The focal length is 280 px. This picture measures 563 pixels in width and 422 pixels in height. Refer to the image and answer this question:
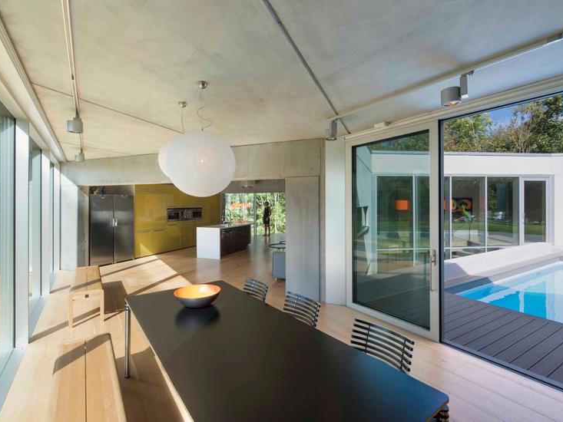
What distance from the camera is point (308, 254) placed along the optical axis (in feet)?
15.4

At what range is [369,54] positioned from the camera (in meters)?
1.95

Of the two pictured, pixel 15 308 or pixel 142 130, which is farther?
pixel 142 130

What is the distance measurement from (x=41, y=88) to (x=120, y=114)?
81cm

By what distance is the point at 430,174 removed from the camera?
3.24 m

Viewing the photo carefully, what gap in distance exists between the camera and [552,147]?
28.2ft

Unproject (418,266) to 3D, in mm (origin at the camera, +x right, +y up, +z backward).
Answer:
(1730, -699, -3511)

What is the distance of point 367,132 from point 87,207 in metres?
6.94

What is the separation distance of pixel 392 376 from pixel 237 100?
8.59 feet

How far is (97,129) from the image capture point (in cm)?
395

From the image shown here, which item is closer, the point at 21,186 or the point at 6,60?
the point at 6,60

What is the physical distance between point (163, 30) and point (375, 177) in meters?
3.19

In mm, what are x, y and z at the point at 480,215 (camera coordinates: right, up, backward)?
(5633, -117, -7901)

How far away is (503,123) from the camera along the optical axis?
9.47 meters

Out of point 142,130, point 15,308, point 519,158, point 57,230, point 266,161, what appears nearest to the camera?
point 15,308

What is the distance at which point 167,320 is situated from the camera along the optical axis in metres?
2.01

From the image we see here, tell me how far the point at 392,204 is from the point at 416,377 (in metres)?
2.05

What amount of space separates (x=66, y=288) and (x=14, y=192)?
3113 millimetres

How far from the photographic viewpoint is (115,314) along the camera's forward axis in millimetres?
4138

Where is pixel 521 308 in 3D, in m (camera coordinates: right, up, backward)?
(4.47, -1.81, -5.21)

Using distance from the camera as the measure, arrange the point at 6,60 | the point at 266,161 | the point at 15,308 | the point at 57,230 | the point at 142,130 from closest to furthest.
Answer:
the point at 6,60
the point at 15,308
the point at 142,130
the point at 266,161
the point at 57,230

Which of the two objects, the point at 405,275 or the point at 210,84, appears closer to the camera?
the point at 210,84

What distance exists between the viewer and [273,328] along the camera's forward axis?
1.84m
